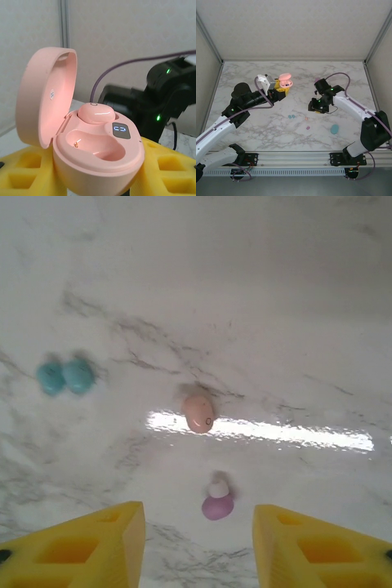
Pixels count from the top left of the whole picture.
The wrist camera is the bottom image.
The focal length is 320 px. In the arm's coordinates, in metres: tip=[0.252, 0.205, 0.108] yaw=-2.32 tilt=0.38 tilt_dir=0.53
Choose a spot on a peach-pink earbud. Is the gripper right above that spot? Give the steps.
Peach-pink earbud: at (198, 412)
Spot straight below the gripper: (262, 403)
Offset right in the picture: about -0.033 m
Offset up in the picture: about -0.007 m
Picture right, in the arm's axes = (cos(yaw), sin(yaw)) = (cos(-2.32), sin(-2.32)) = (-0.681, -0.732)
Picture up, in the arm's axes = (-sin(yaw), cos(yaw)) = (0.732, -0.681)
Move = offset right * picture right + offset up * picture up = -0.033 * (-0.681, -0.732) + (-0.007) * (0.732, -0.681) = (0.017, 0.029) m
Goal = tip + move = (0.252, 0.205) + (0.017, 0.029) = (0.269, 0.234) m
Distance to move = sqrt(0.017^2 + 0.029^2) = 0.034 m
Lined up (within 0.02 m)? 0.034 >= 0.02, so no
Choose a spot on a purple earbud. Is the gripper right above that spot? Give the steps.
Purple earbud: at (218, 504)
Spot straight below the gripper: (262, 403)
Offset right in the picture: about -0.021 m
Offset up in the picture: about -0.066 m
Picture right, in the arm's axes = (cos(yaw), sin(yaw)) = (cos(-2.32), sin(-2.32)) = (-0.681, -0.732)
Picture up, in the arm's axes = (-sin(yaw), cos(yaw)) = (0.732, -0.681)
Move = offset right * picture right + offset up * picture up = -0.021 * (-0.681, -0.732) + (-0.066) * (0.732, -0.681) = (-0.034, 0.060) m
Goal = tip + move = (0.252, 0.205) + (-0.034, 0.060) = (0.218, 0.265) m
Distance to move = sqrt((-0.034)^2 + 0.060^2) = 0.069 m
Lined up (within 0.02 m)? 0.069 >= 0.02, so no
